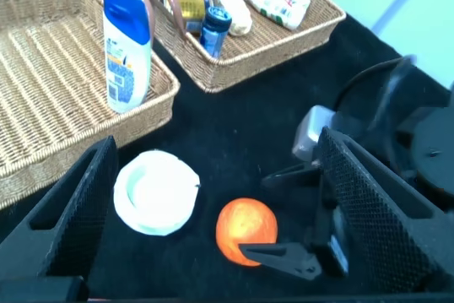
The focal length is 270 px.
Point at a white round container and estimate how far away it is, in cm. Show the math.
Pixel: (155, 191)
Edges: (141, 233), (168, 153)
Size in the image = √((168 − 141)² + (233 − 153)²) = 84 px
True size ≈ 10.4 cm
Distance from the camera = focal length × true size ÷ size in the image = 270 × 10.4 ÷ 84 = 33.4 cm
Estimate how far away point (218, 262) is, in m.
0.33
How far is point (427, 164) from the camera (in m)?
0.15
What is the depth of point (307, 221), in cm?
38.6
